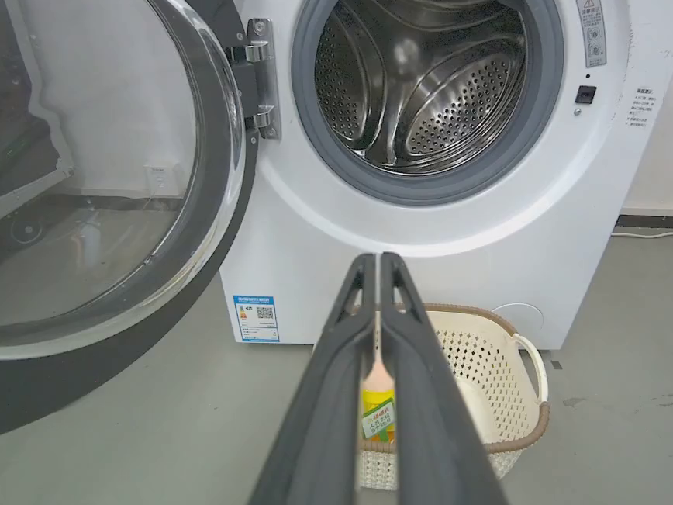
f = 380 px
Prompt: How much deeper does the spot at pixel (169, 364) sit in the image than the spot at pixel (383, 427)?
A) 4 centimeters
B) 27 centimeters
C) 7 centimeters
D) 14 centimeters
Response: B

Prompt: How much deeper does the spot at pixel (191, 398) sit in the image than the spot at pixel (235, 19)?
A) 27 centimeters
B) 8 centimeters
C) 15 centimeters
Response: A

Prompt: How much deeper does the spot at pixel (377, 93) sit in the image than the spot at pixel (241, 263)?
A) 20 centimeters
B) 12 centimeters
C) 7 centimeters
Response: A

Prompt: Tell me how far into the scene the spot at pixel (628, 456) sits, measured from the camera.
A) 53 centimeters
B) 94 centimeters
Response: A

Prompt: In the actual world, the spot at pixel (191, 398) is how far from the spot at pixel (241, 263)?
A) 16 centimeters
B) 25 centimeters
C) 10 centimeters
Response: B

